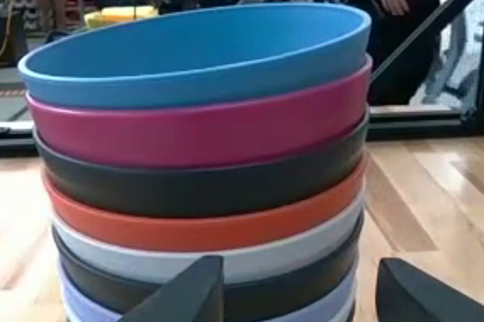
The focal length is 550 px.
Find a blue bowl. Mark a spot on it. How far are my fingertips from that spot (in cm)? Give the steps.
Where the fingertips would meet: pixel (311, 285), depth ~ 11.0 cm
Blue bowl: pixel (253, 63), depth ~ 17.9 cm
Ahead = object depth - fingertip depth = 17.9 - 11.0 = 6.9 cm
Right of the fingertips ~ -1.2 cm
Down from the fingertips ~ -6.0 cm
Straight-line distance = sqrt(ahead**2 + right**2 + down**2) = sqrt(6.9**2 + (-1.2)**2 + (-6.0)**2) = 9.2 cm
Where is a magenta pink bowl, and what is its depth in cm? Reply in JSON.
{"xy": [253, 131], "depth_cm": 18.6}
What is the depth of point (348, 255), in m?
0.240
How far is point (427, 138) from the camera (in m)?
0.769
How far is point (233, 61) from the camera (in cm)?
31.0
